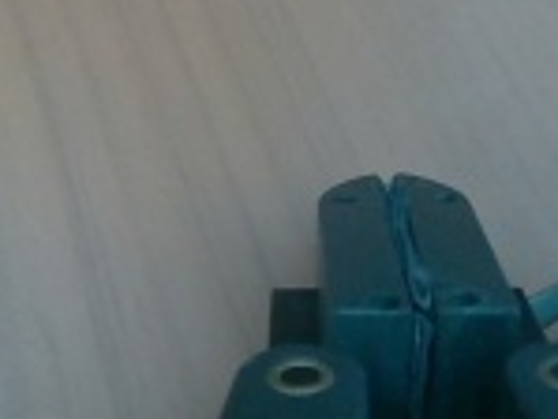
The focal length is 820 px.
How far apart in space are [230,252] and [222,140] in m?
0.017

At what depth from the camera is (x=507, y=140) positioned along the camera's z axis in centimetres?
12.1

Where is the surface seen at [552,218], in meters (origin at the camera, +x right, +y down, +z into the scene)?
(0.040, 0.001, 0.117)

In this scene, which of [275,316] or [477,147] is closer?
[275,316]

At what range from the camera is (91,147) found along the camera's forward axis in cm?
11.9

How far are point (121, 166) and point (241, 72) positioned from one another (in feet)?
0.075

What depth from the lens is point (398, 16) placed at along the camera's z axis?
12.6cm

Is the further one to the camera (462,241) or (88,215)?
(88,215)

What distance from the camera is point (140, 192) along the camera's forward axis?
0.117 m

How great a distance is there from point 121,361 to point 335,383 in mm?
47

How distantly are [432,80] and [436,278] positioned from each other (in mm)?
50

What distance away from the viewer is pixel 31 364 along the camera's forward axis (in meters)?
0.110

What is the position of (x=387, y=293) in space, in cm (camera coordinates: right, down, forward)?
(1.1, 0.8, 8.0)

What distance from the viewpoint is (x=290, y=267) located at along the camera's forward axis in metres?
0.115

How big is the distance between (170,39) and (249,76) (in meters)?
0.013

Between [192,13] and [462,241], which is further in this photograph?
[192,13]

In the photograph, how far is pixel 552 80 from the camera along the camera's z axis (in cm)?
12.3

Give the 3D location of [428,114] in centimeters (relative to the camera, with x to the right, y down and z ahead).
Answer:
(2.3, -1.4, 12.2)

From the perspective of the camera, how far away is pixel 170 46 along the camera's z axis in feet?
0.405

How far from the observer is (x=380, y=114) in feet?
0.398

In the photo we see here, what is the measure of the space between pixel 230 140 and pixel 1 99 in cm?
3.4
